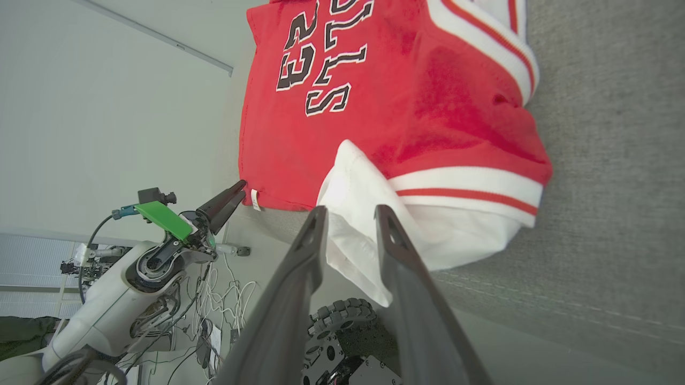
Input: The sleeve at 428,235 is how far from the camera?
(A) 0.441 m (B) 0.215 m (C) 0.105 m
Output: C
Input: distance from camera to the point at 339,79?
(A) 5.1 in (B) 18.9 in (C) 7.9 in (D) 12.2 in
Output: C
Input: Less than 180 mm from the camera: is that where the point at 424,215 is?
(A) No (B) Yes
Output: B
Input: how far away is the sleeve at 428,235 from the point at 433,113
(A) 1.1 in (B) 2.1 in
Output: B
